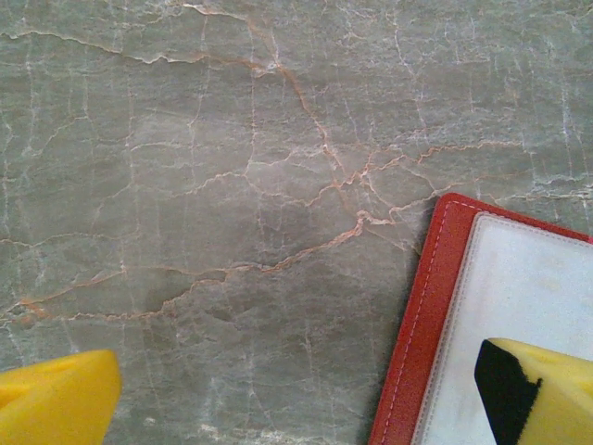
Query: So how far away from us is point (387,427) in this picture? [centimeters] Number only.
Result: 13.0
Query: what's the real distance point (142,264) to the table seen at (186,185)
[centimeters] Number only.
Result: 3.3
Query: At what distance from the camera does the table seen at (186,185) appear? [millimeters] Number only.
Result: 133
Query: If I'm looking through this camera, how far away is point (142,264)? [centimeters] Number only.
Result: 13.2
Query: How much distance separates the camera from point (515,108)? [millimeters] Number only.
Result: 140
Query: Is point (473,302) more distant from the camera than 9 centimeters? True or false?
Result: true
